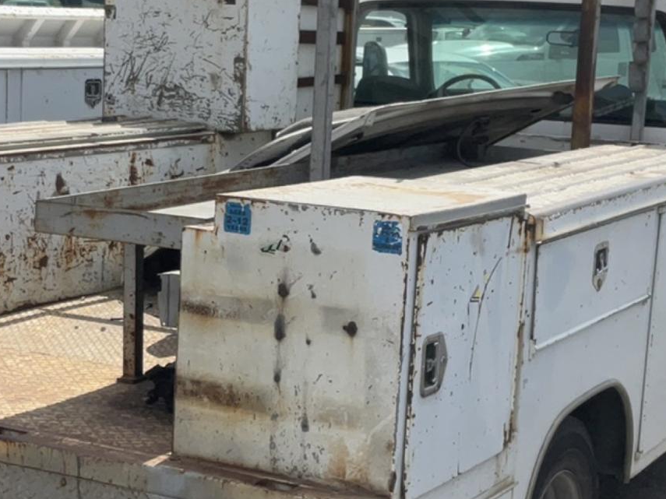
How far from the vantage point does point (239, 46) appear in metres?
5.82

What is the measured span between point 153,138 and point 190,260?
7.05ft

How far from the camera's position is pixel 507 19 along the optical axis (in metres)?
6.60

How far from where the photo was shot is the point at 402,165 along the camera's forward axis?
19.4 feet

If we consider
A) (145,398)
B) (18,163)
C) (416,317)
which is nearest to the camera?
(416,317)

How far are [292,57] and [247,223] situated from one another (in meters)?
2.89

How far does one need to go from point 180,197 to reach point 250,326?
1.54 m

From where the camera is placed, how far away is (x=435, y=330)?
3.28 metres

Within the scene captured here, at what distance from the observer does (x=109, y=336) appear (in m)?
4.69

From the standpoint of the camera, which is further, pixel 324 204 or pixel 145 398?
pixel 145 398

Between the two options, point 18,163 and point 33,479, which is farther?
point 18,163

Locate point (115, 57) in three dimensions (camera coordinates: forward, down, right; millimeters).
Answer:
(6080, -753, -855)

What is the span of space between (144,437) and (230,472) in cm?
39

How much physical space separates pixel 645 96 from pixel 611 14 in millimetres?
569

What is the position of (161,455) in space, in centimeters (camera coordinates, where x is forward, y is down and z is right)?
(352, 47, -39)

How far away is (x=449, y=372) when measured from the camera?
3355 millimetres

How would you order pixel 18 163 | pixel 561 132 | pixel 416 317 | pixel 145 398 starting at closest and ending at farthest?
pixel 416 317 < pixel 145 398 < pixel 18 163 < pixel 561 132

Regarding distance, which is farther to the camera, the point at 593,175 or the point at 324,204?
the point at 593,175

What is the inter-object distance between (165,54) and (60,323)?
1514mm

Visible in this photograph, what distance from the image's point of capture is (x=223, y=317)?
3367mm

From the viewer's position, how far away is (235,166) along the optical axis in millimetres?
5720

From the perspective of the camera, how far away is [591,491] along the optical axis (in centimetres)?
447

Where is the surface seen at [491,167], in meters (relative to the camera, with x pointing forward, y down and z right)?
(4.63, -0.24, 0.47)
